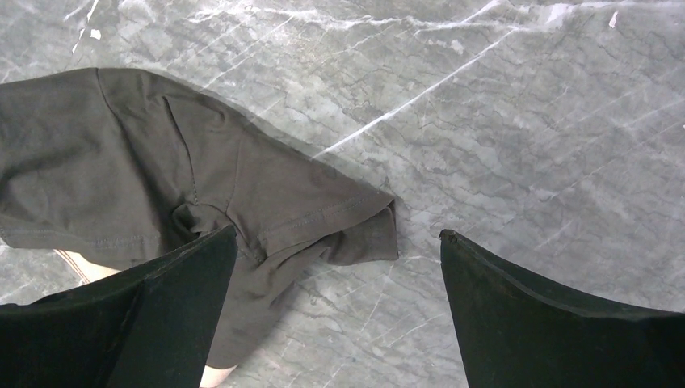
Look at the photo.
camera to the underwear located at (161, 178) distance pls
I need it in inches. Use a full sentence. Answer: The distance between the camera and the underwear located at (161, 178) comes out to 9.6 inches.
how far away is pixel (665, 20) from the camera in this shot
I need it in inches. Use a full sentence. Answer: Seen from the camera, pixel (665, 20) lies at a depth of 7.5 inches.
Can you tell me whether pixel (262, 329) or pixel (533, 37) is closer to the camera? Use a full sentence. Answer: Out of pixel (262, 329) and pixel (533, 37), closest to the camera is pixel (533, 37).
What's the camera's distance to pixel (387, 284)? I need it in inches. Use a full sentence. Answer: Pixel (387, 284) has a depth from the camera of 9.7 inches.
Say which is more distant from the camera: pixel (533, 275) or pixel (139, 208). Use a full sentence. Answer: Out of pixel (533, 275) and pixel (139, 208), the one further from the camera is pixel (139, 208).
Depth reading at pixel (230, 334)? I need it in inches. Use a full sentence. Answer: Relative to the camera, pixel (230, 334) sits at a depth of 9.8 inches.
